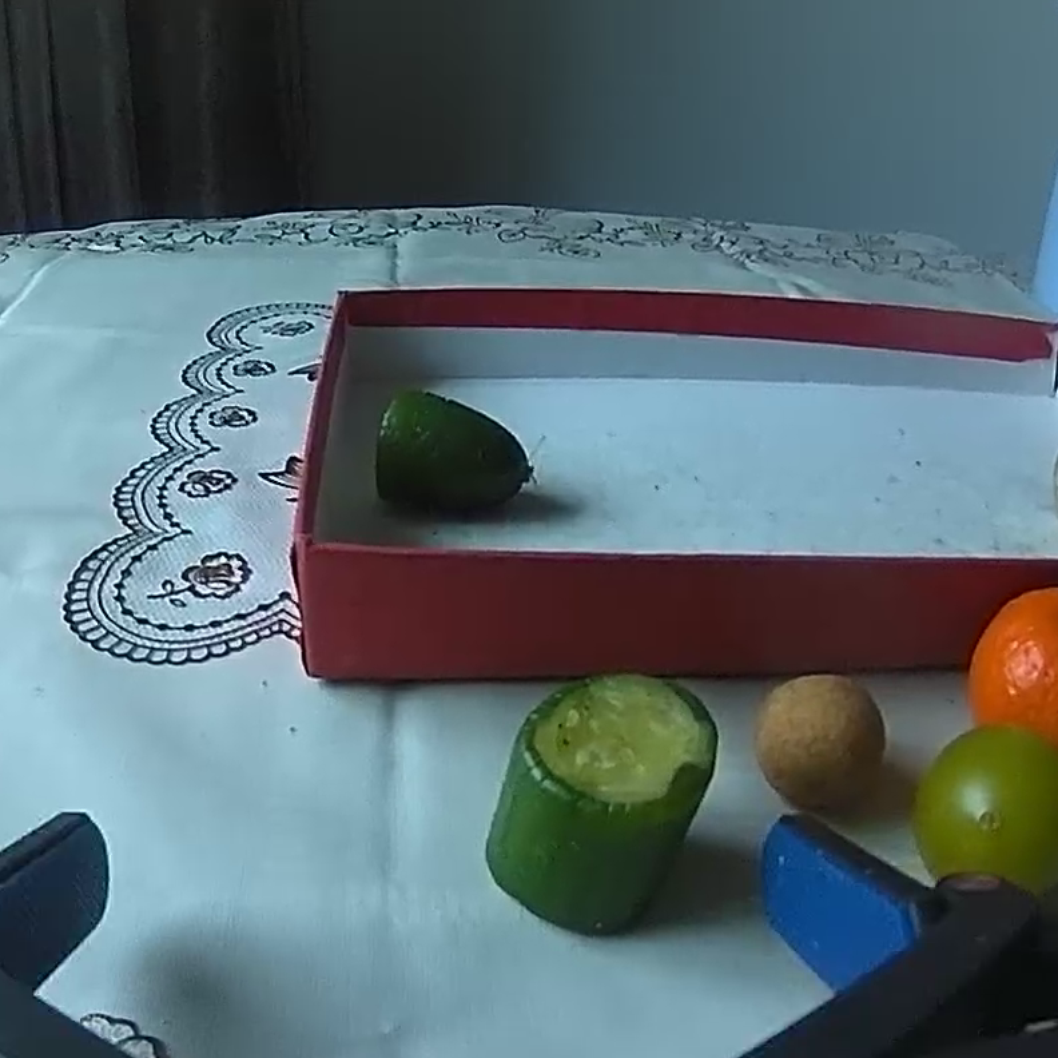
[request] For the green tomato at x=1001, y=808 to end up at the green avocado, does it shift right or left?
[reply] left
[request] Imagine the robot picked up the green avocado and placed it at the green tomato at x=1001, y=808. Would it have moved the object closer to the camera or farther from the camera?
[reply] closer
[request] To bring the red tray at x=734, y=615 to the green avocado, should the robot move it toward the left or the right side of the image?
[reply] left
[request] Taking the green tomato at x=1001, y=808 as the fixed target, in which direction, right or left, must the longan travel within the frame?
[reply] right
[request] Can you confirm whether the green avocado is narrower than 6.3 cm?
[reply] yes
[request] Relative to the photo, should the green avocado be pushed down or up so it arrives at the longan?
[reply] down
